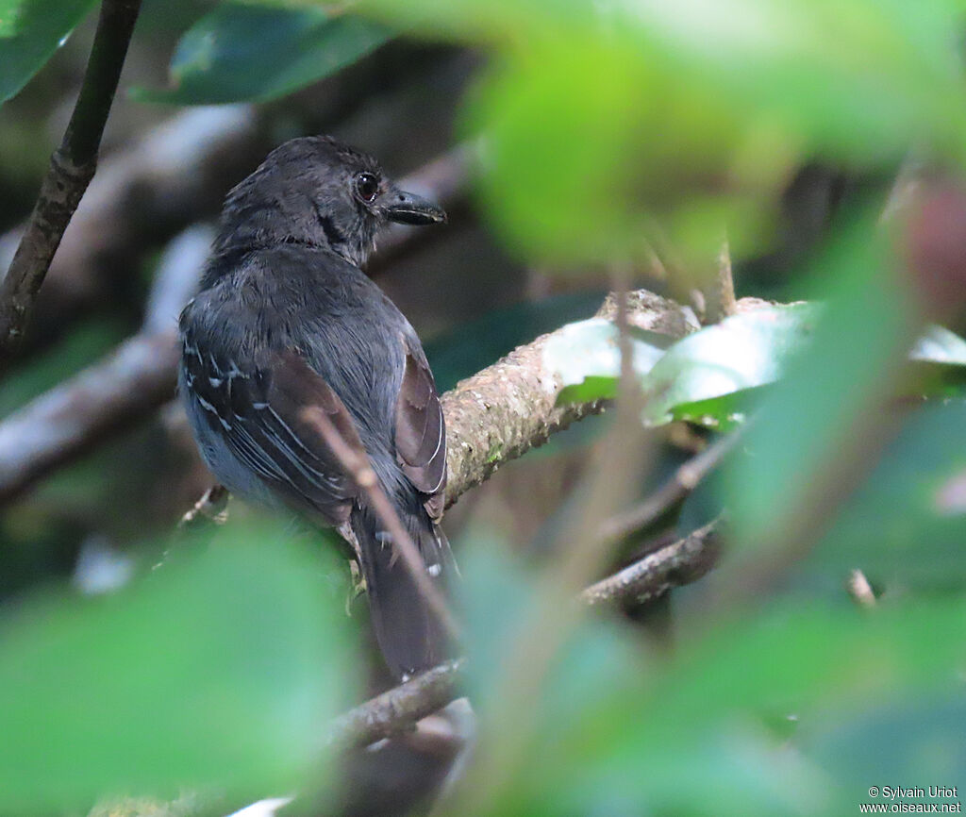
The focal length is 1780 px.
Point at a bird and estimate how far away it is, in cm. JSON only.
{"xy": [328, 364], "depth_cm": 43.0}
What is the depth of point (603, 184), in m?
0.182
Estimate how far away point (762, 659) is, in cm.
18.4
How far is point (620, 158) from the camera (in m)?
0.181
